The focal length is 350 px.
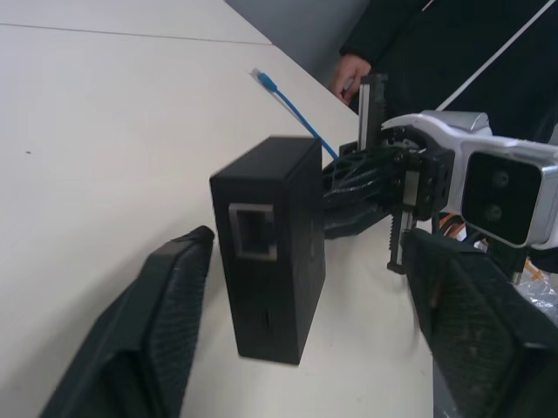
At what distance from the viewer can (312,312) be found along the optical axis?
11.6cm

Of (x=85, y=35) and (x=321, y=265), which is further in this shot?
(x=85, y=35)

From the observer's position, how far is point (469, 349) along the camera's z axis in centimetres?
6.7

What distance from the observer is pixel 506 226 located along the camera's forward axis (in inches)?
6.48

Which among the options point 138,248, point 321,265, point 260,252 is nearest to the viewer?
point 260,252

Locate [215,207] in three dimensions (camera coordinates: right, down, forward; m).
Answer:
(-0.016, -0.001, 0.088)

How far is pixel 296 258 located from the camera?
92 mm

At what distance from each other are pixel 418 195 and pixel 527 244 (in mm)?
54

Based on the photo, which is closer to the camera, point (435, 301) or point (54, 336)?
point (435, 301)

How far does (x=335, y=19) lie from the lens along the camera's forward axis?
0.875m

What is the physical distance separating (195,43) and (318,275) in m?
0.355

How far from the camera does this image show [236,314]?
100 millimetres

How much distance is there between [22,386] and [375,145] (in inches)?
7.44

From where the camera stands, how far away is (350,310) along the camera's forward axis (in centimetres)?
24.8

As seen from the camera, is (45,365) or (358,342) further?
(358,342)

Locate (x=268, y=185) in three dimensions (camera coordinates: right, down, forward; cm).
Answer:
(-0.3, -0.6, 8.4)

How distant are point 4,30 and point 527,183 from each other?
0.316 meters

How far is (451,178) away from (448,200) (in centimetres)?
1.3

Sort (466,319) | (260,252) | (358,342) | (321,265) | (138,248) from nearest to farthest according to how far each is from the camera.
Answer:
(466,319) → (260,252) → (321,265) → (138,248) → (358,342)

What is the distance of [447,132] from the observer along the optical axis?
0.188 metres

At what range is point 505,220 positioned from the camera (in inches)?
6.49

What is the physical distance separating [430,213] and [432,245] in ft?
0.352

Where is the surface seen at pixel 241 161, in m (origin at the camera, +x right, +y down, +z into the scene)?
(-0.011, -0.014, 0.097)
